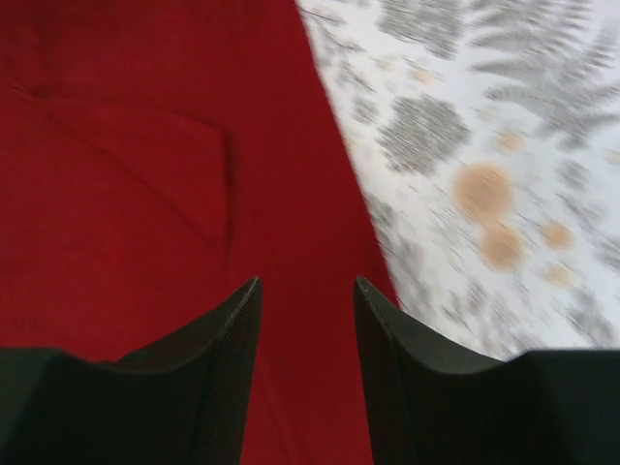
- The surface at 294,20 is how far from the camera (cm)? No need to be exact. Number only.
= 29
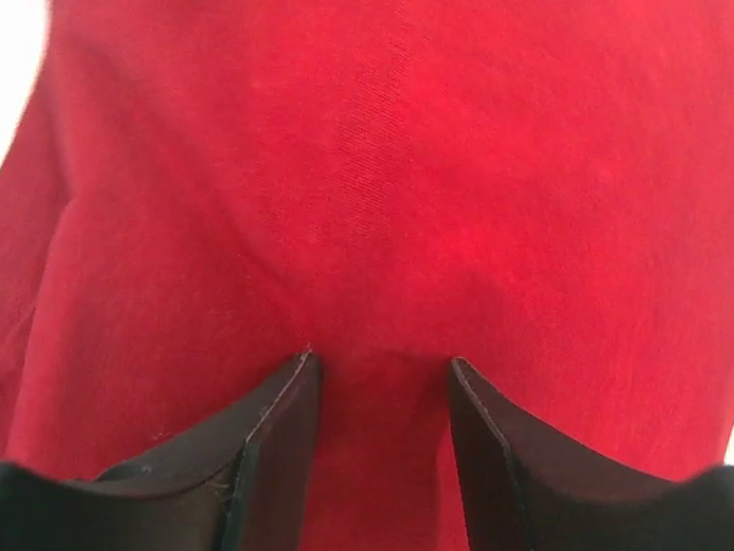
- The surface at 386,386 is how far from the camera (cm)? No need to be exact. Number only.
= 15
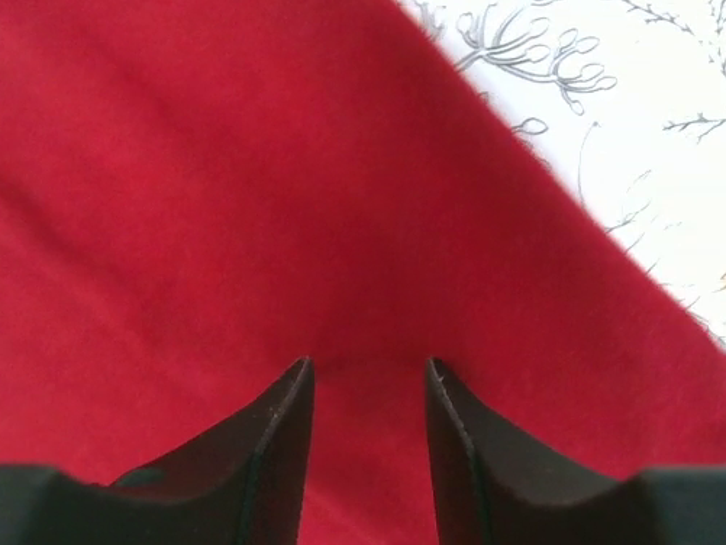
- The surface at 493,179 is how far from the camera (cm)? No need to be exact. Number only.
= 13
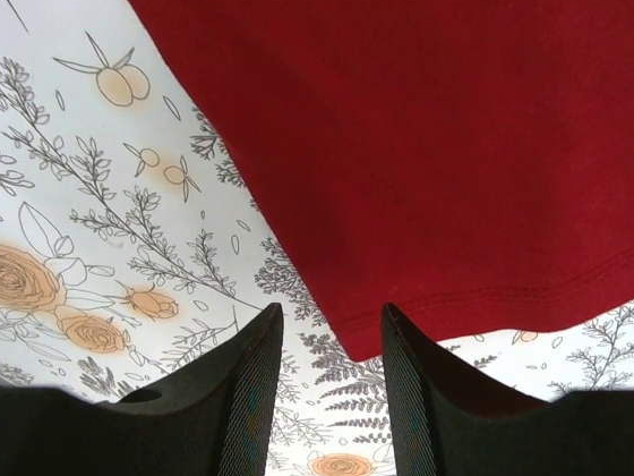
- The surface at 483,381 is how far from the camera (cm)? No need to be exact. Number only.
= 8
